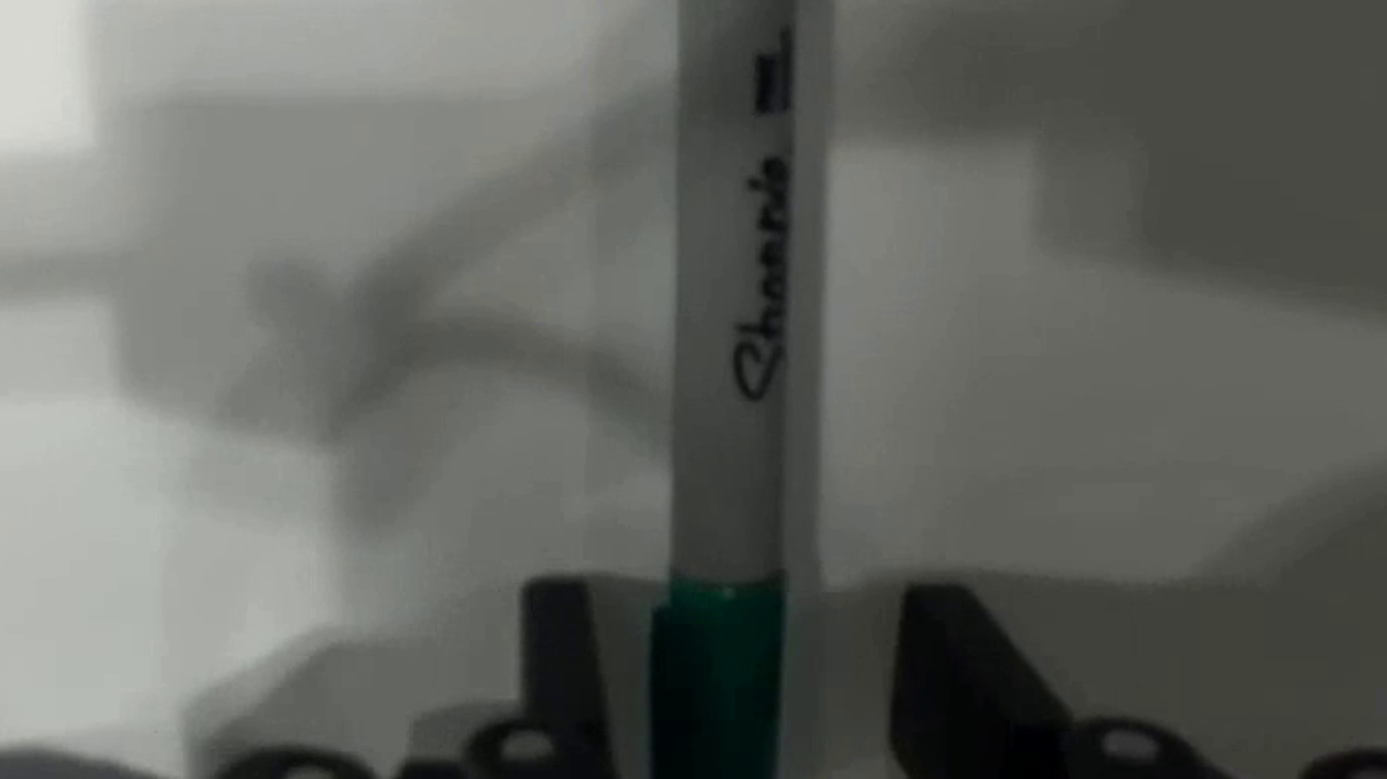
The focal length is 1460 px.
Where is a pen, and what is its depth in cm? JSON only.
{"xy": [720, 619], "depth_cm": 15.6}
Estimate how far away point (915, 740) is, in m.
0.165
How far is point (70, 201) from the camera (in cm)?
14.6
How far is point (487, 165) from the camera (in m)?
0.147
